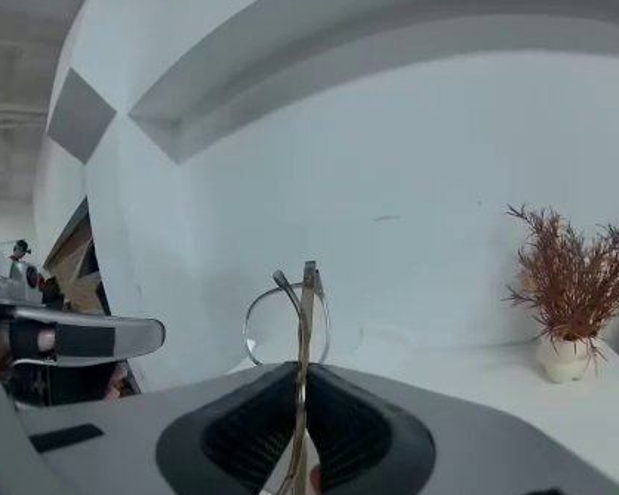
[INFO] farther of the spot at (190, 138) and the spot at (465, 143): The spot at (190, 138)
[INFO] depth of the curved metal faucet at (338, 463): Not visible
